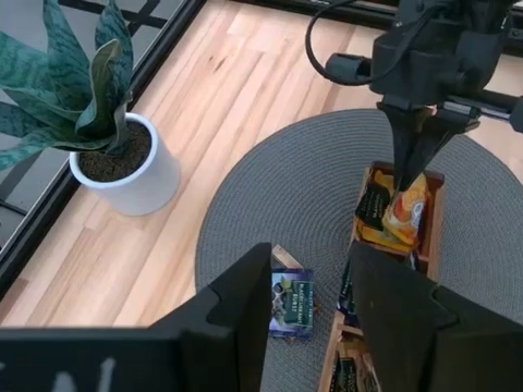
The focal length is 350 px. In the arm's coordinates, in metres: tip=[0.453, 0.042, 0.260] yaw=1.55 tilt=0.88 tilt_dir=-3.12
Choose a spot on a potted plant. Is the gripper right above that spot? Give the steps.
Potted plant: pixel (68, 92)
Where the gripper would land: (309, 356)
Offset right in the image ≈ -0.193 m
Offset up in the image ≈ 0.186 m
Image right, in the arm's axes = (cos(yaw), sin(yaw)) = (cos(1.55), sin(1.55)) = (0.021, 1.000)
Image up, in the arm's axes = (-sin(yaw), cos(yaw)) = (-1.000, 0.021)
Move = offset right × image right + offset up × image up = -0.193 × (0.021, 1.000) + 0.186 × (-1.000, 0.021) = (-0.190, -0.189) m
Target = tip + move = (0.453, 0.042) + (-0.190, -0.189) = (0.263, -0.147) m
Distance to move = √((-0.190)² + (-0.189)²) = 0.268 m
Lined up (within 0.02 m)? 0.268 ≥ 0.02, so no
